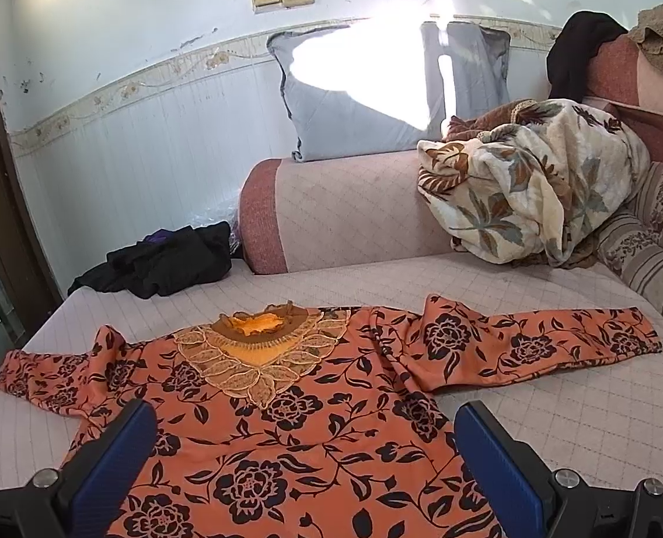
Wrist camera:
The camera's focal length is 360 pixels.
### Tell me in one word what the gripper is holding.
Nothing

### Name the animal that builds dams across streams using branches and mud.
The beaver

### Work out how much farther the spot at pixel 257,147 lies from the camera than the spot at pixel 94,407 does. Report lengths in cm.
Estimated 60.7 cm.

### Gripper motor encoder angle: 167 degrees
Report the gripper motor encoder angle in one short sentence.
The gripper motor encoder angle is 167 degrees.

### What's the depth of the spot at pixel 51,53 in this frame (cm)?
Roughly 78.1 cm from the viewpoint.

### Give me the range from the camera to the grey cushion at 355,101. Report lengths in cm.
Its depth is about 82.9 cm.

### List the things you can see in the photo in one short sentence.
I can see a patterned garment, a sofa, cushions, a bundled blanket, some dark cloth and a wall with a decorative border.

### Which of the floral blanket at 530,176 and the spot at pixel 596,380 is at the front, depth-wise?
Looks like the spot at pixel 596,380.

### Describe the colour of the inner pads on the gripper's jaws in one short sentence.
The inner pads on the gripper's jaws are blue.

